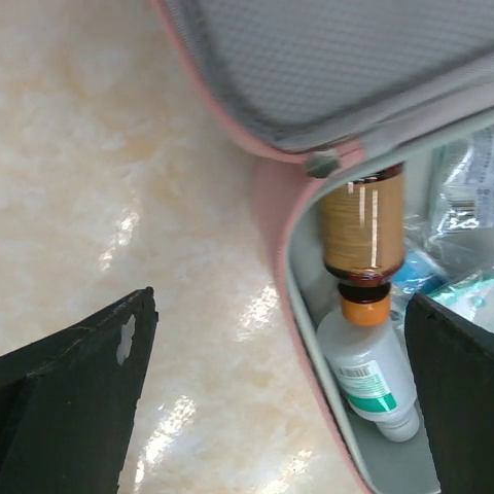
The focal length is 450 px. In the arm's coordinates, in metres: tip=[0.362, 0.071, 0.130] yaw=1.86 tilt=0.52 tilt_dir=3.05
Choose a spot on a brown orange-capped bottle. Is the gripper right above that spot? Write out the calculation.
Brown orange-capped bottle: pixel (360, 208)
Where the gripper would land: (234, 207)
Gap right in the image ≈ 0.053 m
Gap up in the image ≈ 0.011 m
Image right, in the arm's axes = (cos(yaw), sin(yaw)) = (cos(1.86), sin(1.86)) = (-0.285, 0.958)
Image up, in the arm's axes = (-sin(yaw), cos(yaw)) = (-0.958, -0.285)
Move = gap right · image right + gap up · image up = 0.053 · (-0.285, 0.958) + 0.011 · (-0.958, -0.285) = (-0.026, 0.048) m
Target = tip + move = (0.362, 0.071) + (-0.026, 0.048) = (0.336, 0.119) m
Distance to move = √((-0.026)² + 0.048²) = 0.055 m
Lined up (within 0.02 m)? 0.055 ≥ 0.02, so no
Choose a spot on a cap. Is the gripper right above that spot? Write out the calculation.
Cap: pixel (363, 301)
Where the gripper would land: (234, 207)
Gap right in the image ≈ 0.063 m
Gap up in the image ≈ -0.045 m
Image right, in the arm's axes = (cos(yaw), sin(yaw)) = (cos(1.86), sin(1.86)) = (-0.285, 0.958)
Image up, in the arm's axes = (-sin(yaw), cos(yaw)) = (-0.958, -0.285)
Move = gap right · image right + gap up · image up = 0.063 · (-0.285, 0.958) + (-0.045) · (-0.958, -0.285) = (0.025, 0.073) m
Target = tip + move = (0.362, 0.071) + (0.025, 0.073) = (0.387, 0.144) m
Distance to move = √(0.025² + 0.073²) = 0.077 m
Lined up (within 0.02 m)? 0.077 ≥ 0.02, so no
